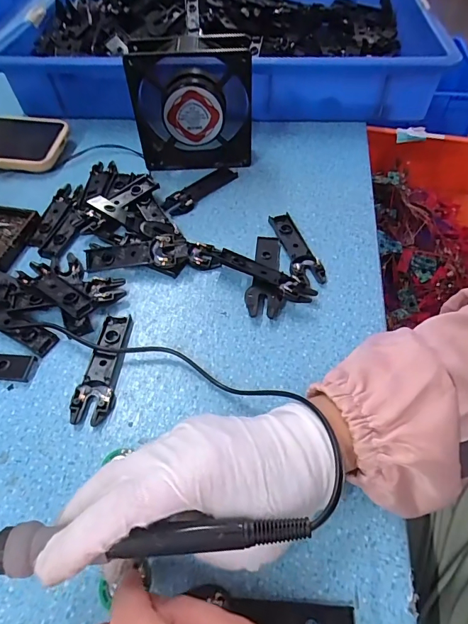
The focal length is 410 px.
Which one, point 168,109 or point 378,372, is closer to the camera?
point 378,372

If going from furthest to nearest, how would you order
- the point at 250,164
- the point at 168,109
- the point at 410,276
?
the point at 410,276 → the point at 250,164 → the point at 168,109

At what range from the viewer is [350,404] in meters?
0.231

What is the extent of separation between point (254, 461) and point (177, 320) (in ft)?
0.522

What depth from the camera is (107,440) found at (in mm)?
274

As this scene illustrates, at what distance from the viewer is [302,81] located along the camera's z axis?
47.0 cm

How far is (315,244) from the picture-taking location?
38.3 centimetres

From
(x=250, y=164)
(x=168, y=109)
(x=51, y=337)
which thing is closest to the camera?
(x=51, y=337)

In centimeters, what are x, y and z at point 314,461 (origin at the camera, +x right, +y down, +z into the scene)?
(4.2, 7.9, 21.4)

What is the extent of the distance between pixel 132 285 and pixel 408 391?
24.1cm

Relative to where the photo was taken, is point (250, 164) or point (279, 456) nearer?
point (279, 456)

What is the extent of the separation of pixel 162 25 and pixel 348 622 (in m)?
0.666

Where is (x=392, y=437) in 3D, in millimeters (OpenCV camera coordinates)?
(86, 68, 220)

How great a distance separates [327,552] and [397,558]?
0.039m

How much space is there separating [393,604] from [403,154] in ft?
2.856

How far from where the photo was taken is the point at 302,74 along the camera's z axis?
0.459 meters

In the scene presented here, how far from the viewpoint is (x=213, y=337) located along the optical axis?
0.323 m

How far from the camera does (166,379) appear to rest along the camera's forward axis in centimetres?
30.2

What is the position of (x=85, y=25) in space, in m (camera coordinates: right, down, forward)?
(-0.183, -0.354, 0.500)

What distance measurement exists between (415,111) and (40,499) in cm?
57.2

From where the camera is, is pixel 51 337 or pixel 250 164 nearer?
pixel 51 337

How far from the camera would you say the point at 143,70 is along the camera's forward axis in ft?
1.229

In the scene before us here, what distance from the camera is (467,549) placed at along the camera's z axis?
0.304 m
